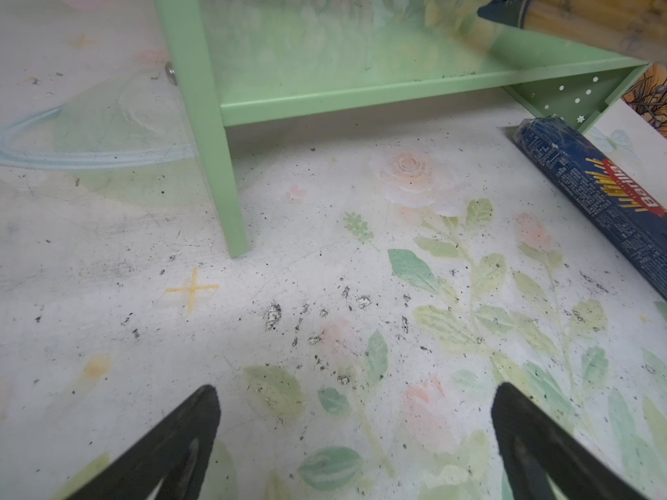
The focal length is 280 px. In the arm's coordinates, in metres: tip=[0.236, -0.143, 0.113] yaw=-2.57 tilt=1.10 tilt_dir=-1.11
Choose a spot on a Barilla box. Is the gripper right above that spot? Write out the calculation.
Barilla box: pixel (656, 248)
Going straight down, the gripper lands at: (320, 429)
Gap right in the image ~ 0.332 m
Gap up in the image ~ 0.149 m
Image right, in the arm's axes = (cos(yaw), sin(yaw)) = (cos(-2.57), sin(-2.57)) = (-0.841, -0.541)
Image up, in the arm's axes = (-sin(yaw), cos(yaw)) = (0.541, -0.841)
Move = gap right * image right + gap up * image up = 0.332 * (-0.841, -0.541) + 0.149 * (0.541, -0.841) = (-0.199, -0.305) m
Goal = tip + move = (0.236, -0.143) + (-0.199, -0.305) = (0.037, -0.448) m
Distance to move = sqrt((-0.199)**2 + (-0.305)**2) = 0.364 m
Lined up (within 0.02 m)? 0.364 >= 0.02, so no
